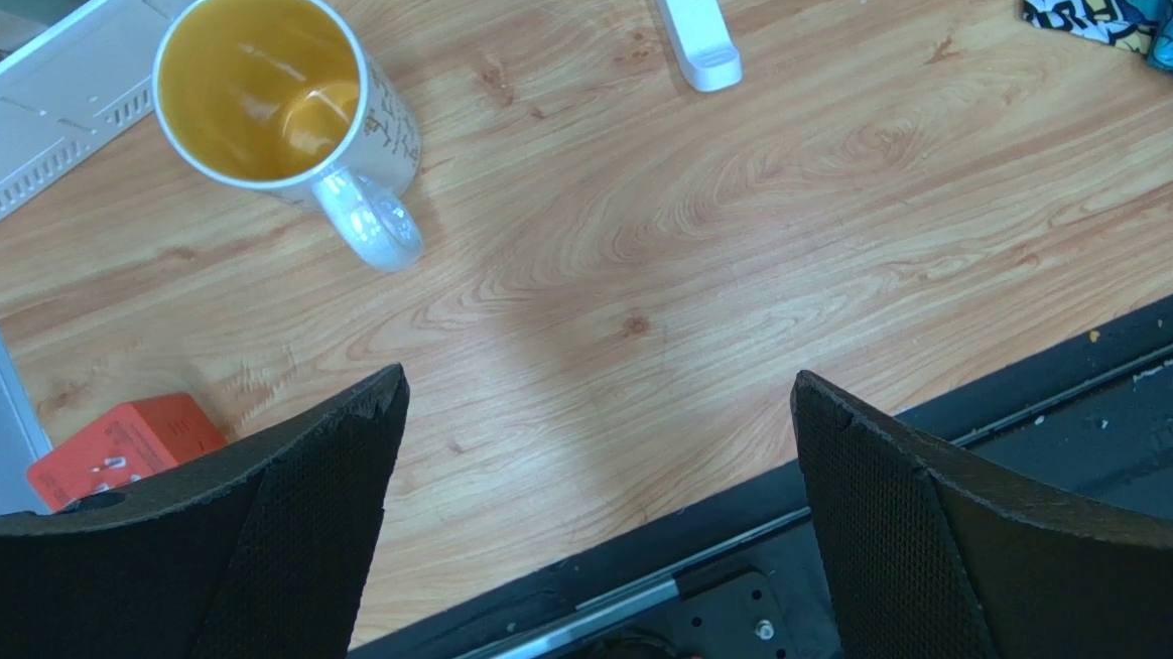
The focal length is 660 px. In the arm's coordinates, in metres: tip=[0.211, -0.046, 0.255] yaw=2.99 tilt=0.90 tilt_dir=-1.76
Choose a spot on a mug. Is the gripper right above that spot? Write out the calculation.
Mug: at (281, 108)
Spot straight below the gripper: (579, 342)
Gap right in the image: about -0.170 m
Gap up in the image: about 0.131 m
Image right, in the arm's axes = (cos(yaw), sin(yaw)) = (cos(2.99), sin(2.99)) = (-0.989, 0.151)
Image up, in the arm's axes = (-sin(yaw), cos(yaw)) = (-0.151, -0.989)
Move = gap right * image right + gap up * image up = -0.170 * (-0.989, 0.151) + 0.131 * (-0.151, -0.989) = (0.148, -0.155) m
New position = tip + move = (0.211, -0.046) + (0.148, -0.155) = (0.359, -0.201) m
Distance to move = sqrt(0.148^2 + (-0.155)^2) = 0.214 m
Lined up (within 0.02 m)? 0.214 >= 0.02, so no
